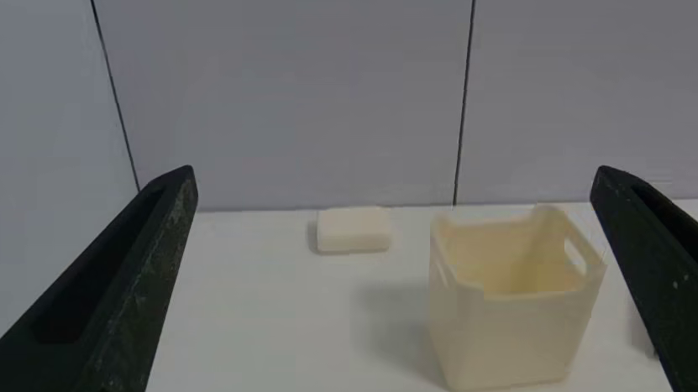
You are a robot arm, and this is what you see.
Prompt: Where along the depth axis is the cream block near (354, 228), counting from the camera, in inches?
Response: 24.1 in

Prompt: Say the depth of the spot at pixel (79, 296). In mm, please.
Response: 82 mm

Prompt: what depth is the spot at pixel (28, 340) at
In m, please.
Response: 0.073 m

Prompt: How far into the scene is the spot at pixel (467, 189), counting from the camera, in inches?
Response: 27.4 in

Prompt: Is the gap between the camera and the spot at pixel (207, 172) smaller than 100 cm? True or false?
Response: True

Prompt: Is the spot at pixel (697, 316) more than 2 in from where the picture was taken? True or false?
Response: True

